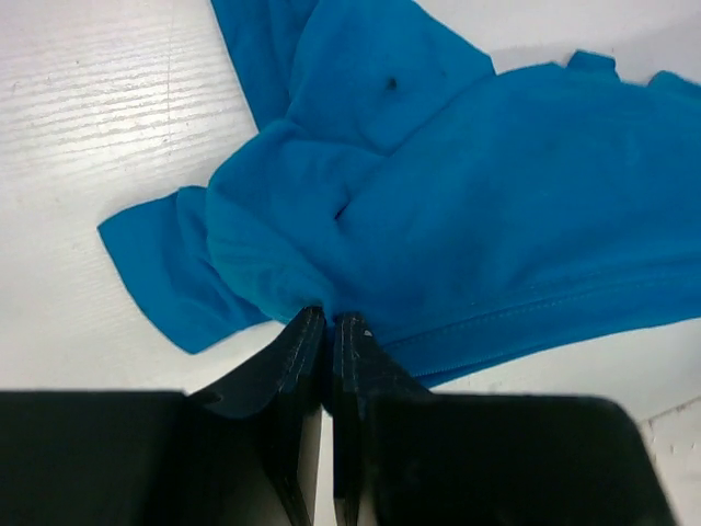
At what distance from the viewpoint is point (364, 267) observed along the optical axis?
0.18 m

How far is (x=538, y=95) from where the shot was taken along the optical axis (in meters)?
0.21

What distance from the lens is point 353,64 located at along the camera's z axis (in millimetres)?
221

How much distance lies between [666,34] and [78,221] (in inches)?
16.13

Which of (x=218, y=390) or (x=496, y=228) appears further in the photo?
(x=496, y=228)

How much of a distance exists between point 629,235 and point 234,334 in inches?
8.65

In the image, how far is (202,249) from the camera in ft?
0.75

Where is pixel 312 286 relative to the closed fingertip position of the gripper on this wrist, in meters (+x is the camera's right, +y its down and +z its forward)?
(-0.007, -0.011, 0.007)

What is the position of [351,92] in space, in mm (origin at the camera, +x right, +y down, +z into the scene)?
(3, -93, 224)

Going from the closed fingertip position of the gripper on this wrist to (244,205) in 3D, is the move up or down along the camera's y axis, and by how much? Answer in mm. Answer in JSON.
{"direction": "up", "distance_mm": 46}

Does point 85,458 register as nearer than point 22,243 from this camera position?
Yes

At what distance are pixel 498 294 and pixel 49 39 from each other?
261mm

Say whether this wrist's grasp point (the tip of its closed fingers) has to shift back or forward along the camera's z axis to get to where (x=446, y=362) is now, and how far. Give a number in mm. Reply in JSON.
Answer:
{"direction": "forward", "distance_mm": 20}

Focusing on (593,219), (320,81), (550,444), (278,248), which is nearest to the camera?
(550,444)

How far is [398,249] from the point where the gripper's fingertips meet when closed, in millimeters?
52

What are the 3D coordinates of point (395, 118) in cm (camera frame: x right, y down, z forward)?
(2.7, -8.0, 22.8)

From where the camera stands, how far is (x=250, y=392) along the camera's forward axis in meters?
0.08

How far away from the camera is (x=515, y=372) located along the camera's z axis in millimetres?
314

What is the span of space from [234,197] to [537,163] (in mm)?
143

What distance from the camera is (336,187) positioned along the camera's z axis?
20.8 centimetres

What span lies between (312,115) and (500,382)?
0.23m

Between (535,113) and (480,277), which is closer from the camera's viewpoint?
(480,277)

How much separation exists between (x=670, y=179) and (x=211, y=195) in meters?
0.22

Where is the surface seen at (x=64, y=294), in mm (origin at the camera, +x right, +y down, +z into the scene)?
(-161, 14, 241)

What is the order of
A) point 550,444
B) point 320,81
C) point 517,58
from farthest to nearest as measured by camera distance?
point 517,58 → point 320,81 → point 550,444

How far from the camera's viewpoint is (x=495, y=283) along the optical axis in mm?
188

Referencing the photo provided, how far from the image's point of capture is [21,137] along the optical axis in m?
0.23
